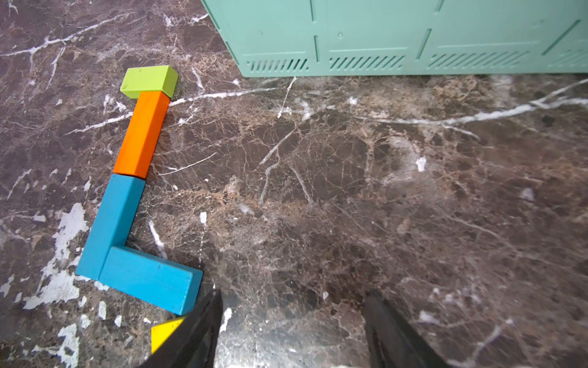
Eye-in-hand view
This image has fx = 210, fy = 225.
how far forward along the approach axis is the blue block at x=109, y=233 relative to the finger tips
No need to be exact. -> roughly 9 centimeters
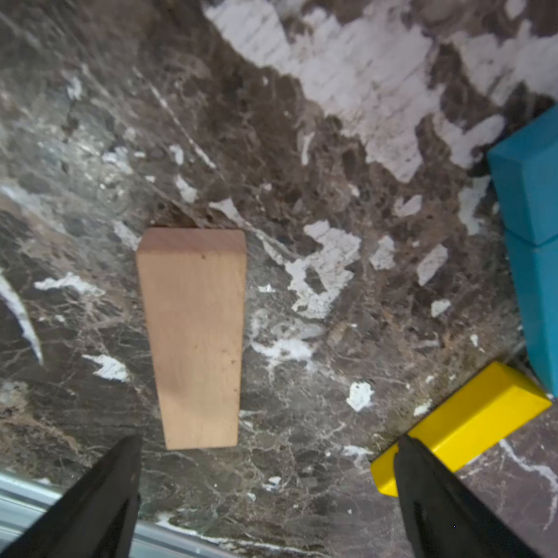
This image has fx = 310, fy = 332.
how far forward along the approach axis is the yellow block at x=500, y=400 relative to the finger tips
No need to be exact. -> roughly 4 centimeters
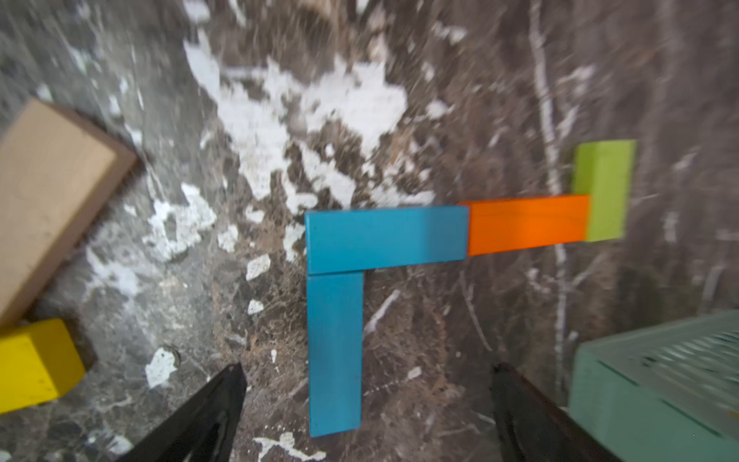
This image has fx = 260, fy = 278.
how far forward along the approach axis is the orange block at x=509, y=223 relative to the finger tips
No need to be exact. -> roughly 8 centimeters
